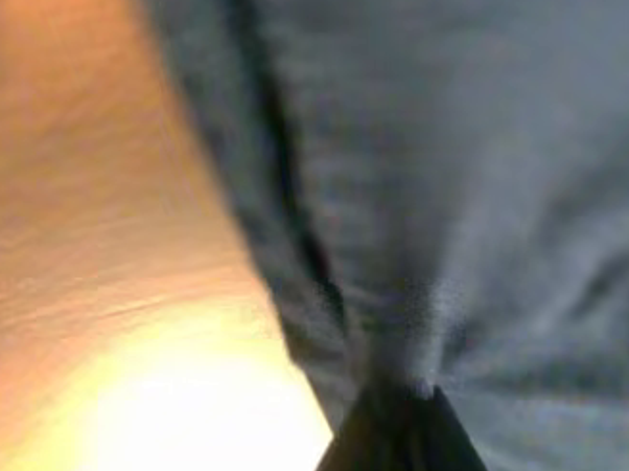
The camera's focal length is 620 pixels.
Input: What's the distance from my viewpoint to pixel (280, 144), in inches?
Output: 4.0
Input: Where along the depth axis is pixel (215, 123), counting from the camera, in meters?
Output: 0.097
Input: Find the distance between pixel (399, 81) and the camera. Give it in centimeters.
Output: 10.2
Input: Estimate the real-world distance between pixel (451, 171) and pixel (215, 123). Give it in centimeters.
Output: 4.2
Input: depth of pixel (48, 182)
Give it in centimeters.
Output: 9.8
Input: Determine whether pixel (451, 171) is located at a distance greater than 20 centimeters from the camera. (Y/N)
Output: N
